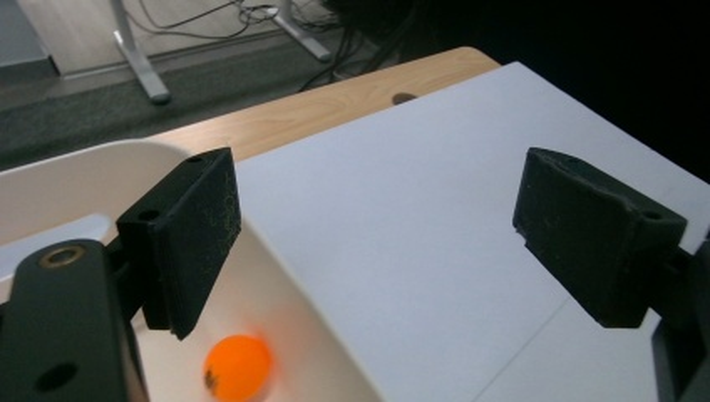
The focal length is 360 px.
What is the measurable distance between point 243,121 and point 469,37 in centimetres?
123.6

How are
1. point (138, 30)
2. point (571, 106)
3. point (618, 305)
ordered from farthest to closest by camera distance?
1. point (138, 30)
2. point (571, 106)
3. point (618, 305)

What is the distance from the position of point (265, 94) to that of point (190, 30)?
61.8cm

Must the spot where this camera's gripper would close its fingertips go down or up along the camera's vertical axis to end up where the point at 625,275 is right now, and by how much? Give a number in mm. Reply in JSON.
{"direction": "down", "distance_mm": 19}

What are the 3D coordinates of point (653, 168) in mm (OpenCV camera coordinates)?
(423, -47, 510)

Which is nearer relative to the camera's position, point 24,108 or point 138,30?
point 24,108

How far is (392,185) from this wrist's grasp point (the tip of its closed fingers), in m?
0.287

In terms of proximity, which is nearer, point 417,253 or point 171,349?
point 171,349

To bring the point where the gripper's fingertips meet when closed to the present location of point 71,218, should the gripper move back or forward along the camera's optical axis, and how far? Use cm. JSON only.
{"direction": "forward", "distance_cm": 7.7}

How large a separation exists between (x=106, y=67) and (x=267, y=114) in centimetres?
144.9

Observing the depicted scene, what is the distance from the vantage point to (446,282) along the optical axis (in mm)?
328

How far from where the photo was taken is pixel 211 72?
1615mm

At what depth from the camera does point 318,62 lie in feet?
5.987

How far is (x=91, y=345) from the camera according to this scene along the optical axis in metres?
0.047

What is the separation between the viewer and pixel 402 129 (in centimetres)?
45.8

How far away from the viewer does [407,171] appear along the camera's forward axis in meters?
0.411

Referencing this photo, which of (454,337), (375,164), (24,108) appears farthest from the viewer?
(24,108)

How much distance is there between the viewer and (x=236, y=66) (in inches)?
66.17

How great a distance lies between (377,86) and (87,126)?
4.015ft

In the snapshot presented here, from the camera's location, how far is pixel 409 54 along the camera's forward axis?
1678mm

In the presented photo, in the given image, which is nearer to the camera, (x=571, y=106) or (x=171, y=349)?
(x=171, y=349)

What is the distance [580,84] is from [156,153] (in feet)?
3.751

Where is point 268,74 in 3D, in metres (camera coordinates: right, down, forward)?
(-0.400, -0.589, 1.684)

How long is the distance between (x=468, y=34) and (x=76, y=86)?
1.534m

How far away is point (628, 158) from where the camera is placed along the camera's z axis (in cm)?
51.4

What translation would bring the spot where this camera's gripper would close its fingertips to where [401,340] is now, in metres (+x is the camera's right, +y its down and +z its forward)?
(0.032, 0.115, 0.179)

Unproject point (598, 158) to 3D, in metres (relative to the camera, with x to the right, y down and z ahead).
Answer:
(0.337, -0.060, 0.500)
